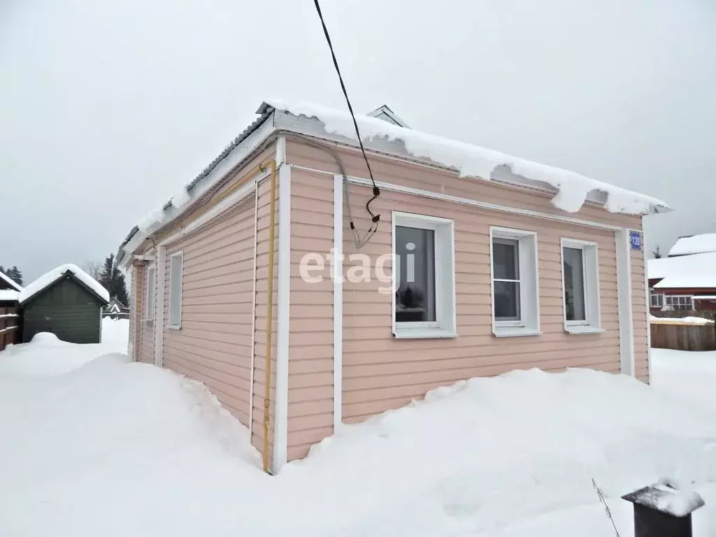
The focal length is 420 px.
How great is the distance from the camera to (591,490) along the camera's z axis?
3.62 m

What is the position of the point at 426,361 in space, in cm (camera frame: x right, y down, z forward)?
(76, 103, 462)

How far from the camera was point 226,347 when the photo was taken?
5.20 metres

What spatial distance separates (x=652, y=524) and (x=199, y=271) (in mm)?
6094

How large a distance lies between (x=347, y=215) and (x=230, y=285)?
1.95m

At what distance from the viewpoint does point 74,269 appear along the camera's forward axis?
19891 millimetres

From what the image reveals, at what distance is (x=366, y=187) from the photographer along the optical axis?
14.4 ft

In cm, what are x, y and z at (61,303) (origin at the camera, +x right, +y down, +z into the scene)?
(-1411, 165, 1986)

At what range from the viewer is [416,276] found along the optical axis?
494 cm

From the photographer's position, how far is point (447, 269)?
4.95m

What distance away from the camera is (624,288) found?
686 centimetres

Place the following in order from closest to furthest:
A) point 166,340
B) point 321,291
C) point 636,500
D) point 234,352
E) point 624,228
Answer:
point 636,500 → point 321,291 → point 234,352 → point 624,228 → point 166,340

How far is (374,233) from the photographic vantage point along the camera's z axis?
4363mm

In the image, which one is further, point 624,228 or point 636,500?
point 624,228

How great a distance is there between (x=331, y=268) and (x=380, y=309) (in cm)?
75

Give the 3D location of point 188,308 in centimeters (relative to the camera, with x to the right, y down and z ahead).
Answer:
(-283, 66, 696)

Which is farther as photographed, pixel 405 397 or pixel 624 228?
pixel 624 228

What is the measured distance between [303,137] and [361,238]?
1.14 metres

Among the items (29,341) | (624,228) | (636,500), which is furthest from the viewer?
(29,341)

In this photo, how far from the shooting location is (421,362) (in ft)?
15.0

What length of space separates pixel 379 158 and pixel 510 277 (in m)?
2.72

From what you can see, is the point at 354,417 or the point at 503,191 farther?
the point at 503,191

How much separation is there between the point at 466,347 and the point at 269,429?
250cm
